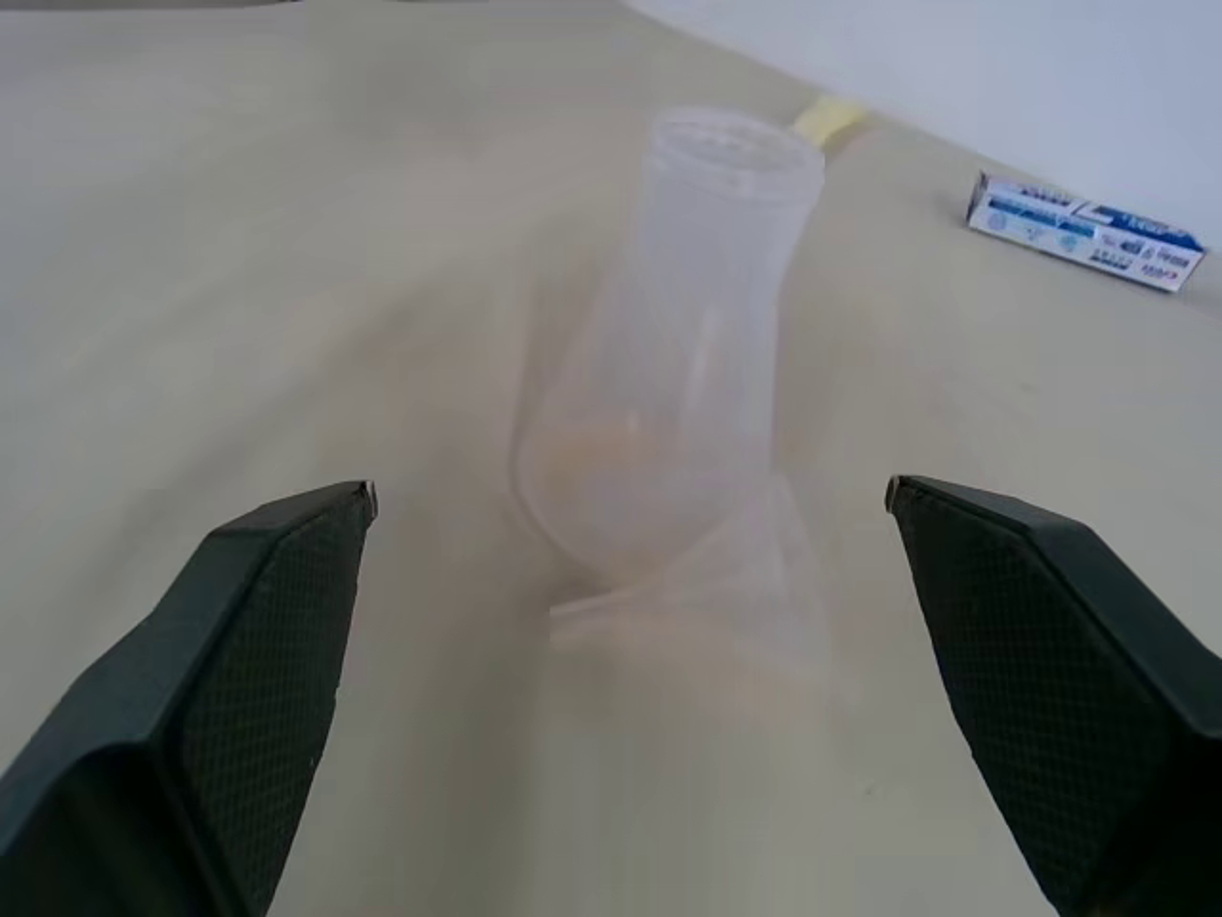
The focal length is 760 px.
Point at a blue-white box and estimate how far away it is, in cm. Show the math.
Location: (1110, 239)
Opposite edges: (1077, 261), (1095, 203)
Span in pixels = √((1095 − 1077)² + (261 − 203)²) = 61 px
Real span ≈ 4.5 cm
Distance = focal length × real span ÷ span in pixels = 760 × 4.5 ÷ 61 = 56.1 cm
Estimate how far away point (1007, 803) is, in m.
0.074
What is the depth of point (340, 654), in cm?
8.7
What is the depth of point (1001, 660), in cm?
7.6
